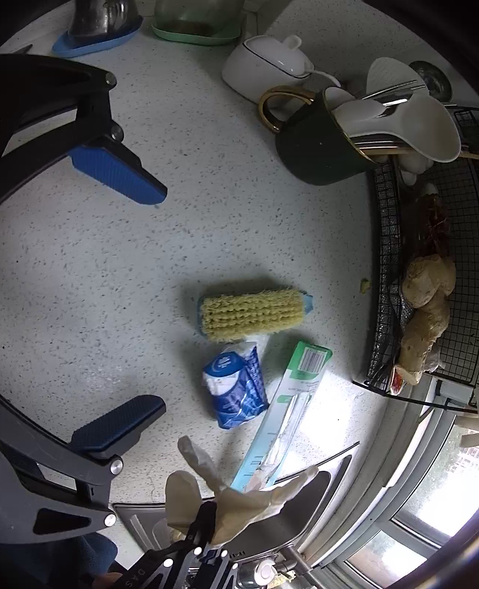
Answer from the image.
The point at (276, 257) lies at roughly 21.6 cm from the camera.
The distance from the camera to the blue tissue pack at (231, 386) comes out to 18.0 cm.
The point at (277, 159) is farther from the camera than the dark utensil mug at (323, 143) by 5.7 cm.
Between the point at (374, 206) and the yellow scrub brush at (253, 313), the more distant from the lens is the point at (374, 206).
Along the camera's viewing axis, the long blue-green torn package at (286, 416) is 21.3 cm out.
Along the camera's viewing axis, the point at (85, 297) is 15.8 cm out.
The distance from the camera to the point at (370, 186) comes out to 25.7 cm.
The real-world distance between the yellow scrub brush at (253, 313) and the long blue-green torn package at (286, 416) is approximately 12.6 cm.
